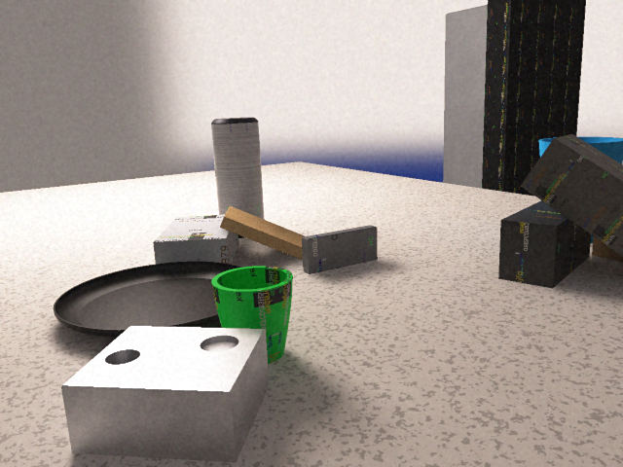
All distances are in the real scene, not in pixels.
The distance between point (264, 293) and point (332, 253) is 19.6 centimetres.
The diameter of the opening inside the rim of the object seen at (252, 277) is 4.1 centimetres.
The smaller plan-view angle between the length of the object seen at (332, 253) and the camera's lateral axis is 30°.
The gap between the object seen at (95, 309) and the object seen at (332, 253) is 5.4 centimetres.
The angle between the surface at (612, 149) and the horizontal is 83°.
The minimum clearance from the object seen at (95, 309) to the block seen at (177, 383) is 4.2 centimetres.
